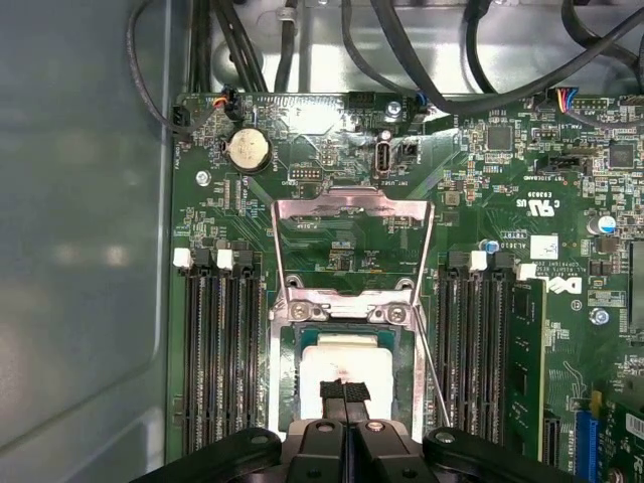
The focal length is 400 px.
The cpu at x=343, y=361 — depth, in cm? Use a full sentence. In this image, the depth of the cpu at x=343, y=361 is roughly 18 cm.
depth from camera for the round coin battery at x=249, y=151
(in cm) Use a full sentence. Measured from the camera, the round coin battery at x=249, y=151 is 20 cm away.
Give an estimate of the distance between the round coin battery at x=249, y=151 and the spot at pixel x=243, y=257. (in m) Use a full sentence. In the real scene, the round coin battery at x=249, y=151 and the spot at pixel x=243, y=257 are separated by 0.05 m, point to point.
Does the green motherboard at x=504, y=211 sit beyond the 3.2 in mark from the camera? yep
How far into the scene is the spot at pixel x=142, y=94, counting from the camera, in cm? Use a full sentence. Relative to the camera, the spot at pixel x=142, y=94 sits at a depth of 17 cm.
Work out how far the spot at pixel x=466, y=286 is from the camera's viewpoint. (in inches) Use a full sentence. From where the picture was taken, the spot at pixel x=466, y=286 is about 8 in away.
